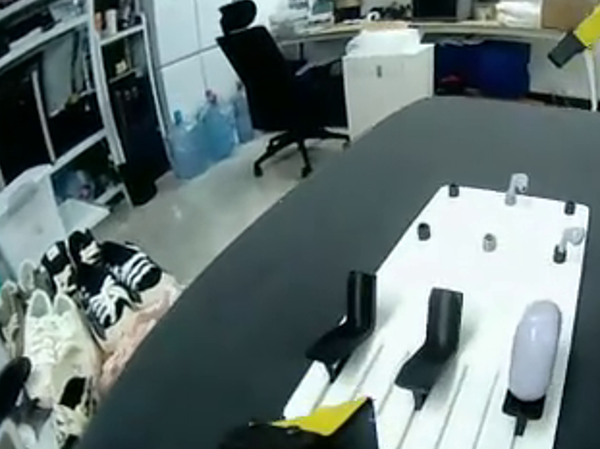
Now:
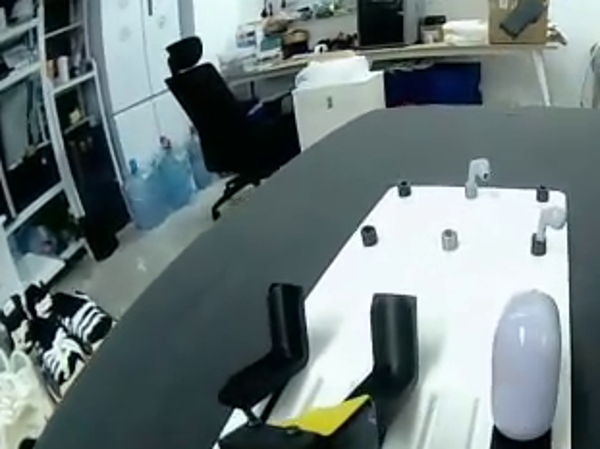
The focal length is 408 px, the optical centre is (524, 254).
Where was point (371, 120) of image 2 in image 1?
[423, 111]
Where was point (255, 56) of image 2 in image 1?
[307, 19]
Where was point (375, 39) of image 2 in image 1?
[428, 11]
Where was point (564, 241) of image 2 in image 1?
[581, 254]
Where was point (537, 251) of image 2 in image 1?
[558, 259]
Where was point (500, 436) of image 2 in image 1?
[511, 396]
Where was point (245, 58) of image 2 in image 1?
[297, 20]
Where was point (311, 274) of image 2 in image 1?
[375, 260]
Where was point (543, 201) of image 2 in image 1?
[569, 214]
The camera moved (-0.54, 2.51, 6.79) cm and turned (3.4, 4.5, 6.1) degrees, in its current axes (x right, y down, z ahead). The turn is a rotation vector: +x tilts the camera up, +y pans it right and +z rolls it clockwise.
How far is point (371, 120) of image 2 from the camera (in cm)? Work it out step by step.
Same point in image 1: (423, 111)
Lens distortion: too large to triangulate
Depth by eye ≈ 61.0 cm
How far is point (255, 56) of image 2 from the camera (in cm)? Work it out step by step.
Same point in image 1: (307, 19)
Lens distortion: too large to triangulate
Depth by eye ≈ 245.2 cm
